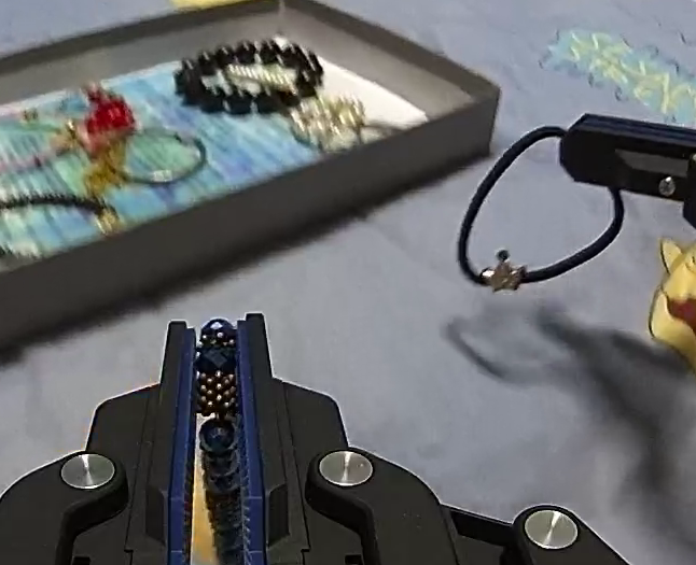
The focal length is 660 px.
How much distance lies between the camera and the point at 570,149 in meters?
0.201

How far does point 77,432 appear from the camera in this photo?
18.7cm

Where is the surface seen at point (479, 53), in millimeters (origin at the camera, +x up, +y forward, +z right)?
(156, 441, 97)

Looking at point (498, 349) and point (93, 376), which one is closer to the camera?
point (93, 376)

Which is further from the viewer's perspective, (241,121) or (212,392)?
(241,121)

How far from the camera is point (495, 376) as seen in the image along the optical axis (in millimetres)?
223

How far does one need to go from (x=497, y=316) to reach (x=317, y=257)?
74 mm

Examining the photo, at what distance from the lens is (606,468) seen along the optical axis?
20.8 cm

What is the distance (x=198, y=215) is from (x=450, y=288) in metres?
0.098

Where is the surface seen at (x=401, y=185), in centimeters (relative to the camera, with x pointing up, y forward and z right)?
(4.4, 30.1, 2.5)

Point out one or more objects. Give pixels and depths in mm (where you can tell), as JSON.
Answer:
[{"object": "thin black band", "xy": [15, 223]}, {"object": "grey tray", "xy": [446, 126], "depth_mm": 301}, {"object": "red charm", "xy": [109, 118], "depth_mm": 325}, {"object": "small star charm", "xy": [502, 274]}, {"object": "dark beaded bracelet", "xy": [220, 406]}, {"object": "black beaded bracelet", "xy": [249, 78]}]

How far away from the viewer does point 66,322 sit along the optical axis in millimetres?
218

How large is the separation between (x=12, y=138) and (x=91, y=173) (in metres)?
0.063

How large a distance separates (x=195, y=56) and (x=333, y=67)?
8.9 centimetres

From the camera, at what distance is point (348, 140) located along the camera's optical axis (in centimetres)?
33.5

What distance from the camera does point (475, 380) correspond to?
0.725ft

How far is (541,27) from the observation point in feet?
1.637

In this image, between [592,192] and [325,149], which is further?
[325,149]
